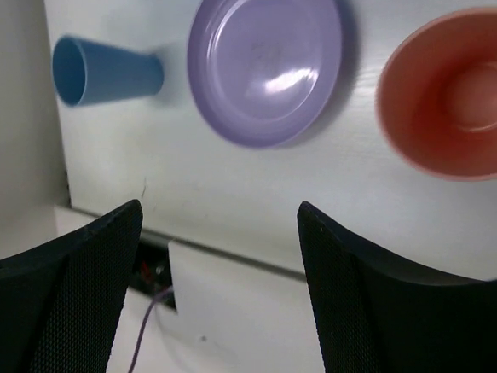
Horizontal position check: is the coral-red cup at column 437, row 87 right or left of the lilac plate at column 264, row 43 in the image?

Right

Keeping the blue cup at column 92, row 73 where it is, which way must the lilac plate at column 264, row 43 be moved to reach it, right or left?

Left

